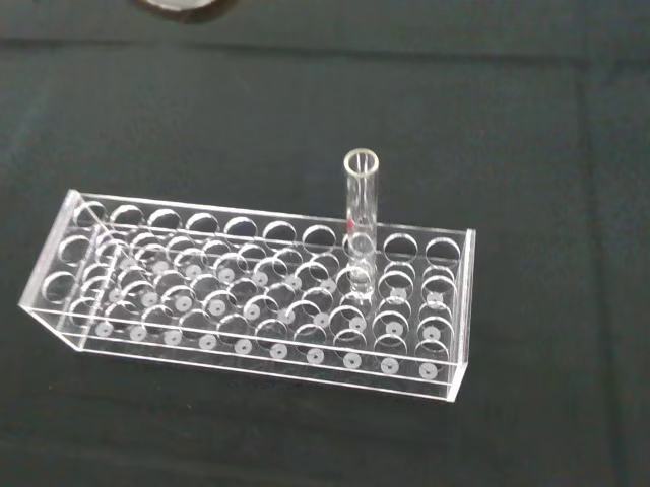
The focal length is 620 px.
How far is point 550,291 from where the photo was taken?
41.7 centimetres

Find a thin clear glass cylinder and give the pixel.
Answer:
[359, 218]

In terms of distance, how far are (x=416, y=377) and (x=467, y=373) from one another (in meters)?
0.032

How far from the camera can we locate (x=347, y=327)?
0.409 metres

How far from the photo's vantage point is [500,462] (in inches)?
14.41

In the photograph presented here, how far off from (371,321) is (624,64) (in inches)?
12.18

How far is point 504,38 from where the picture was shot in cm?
53.7

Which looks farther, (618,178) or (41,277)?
(618,178)

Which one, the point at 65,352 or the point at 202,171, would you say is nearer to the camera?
the point at 65,352

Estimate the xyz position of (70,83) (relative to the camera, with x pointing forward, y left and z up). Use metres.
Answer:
(0.545, 0.224, 0.141)

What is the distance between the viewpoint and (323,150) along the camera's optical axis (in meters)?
0.490

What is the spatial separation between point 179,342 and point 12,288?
0.445 feet

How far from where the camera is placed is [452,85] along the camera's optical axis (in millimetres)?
514

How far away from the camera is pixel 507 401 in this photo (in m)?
0.383

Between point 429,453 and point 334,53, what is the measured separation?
0.342m

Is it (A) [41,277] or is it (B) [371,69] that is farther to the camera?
(B) [371,69]

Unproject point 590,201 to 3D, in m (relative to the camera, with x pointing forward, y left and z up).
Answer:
(0.450, -0.189, 0.031)

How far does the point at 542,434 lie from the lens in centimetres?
37.2
